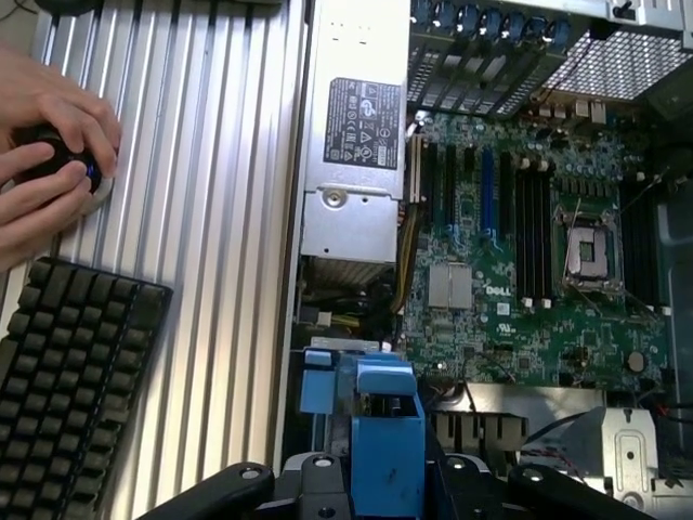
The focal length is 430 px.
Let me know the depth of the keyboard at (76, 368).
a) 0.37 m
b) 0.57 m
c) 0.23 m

a

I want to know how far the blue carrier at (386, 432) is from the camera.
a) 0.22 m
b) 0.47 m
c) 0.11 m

c

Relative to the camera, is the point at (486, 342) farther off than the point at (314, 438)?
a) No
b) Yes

b

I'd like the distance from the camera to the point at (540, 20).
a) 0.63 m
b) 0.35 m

b

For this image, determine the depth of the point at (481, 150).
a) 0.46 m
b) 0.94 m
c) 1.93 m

a

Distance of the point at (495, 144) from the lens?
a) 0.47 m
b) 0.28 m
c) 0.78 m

a

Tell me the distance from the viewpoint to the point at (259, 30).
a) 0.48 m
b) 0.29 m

a

